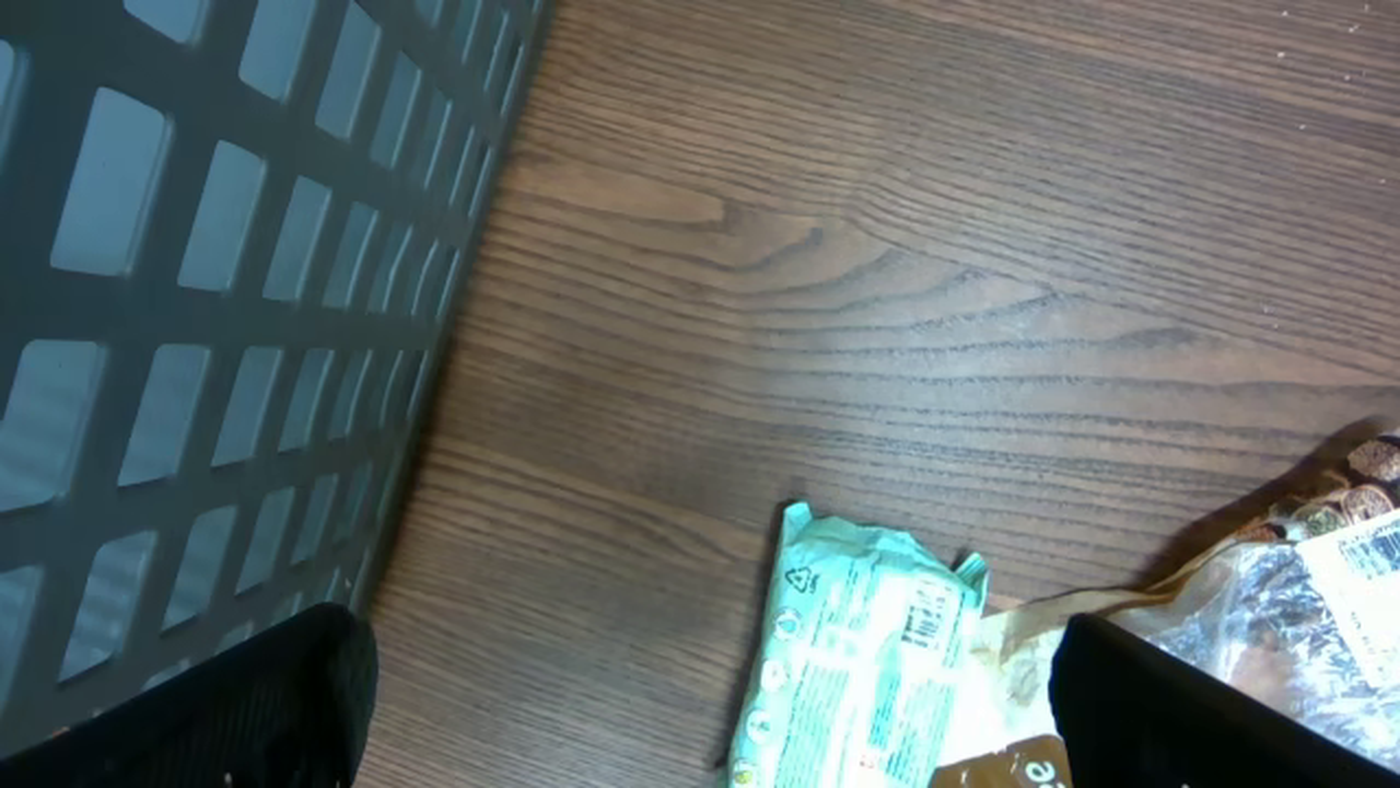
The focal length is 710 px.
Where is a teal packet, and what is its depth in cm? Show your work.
Pixel: (871, 613)
Endpoints: (761, 643), (955, 687)
Apparent size = √((955 − 761)² + (687 − 643)²) = 199 px
Physical size ≈ 7.2 cm
Depth = focal length × physical size ÷ apparent size = 710 × 7.2 ÷ 199 = 25.7 cm
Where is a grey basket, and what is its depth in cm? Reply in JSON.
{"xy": [254, 143], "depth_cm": 13.0}
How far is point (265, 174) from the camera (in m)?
0.136
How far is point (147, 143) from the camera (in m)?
0.106
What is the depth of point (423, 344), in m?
0.255
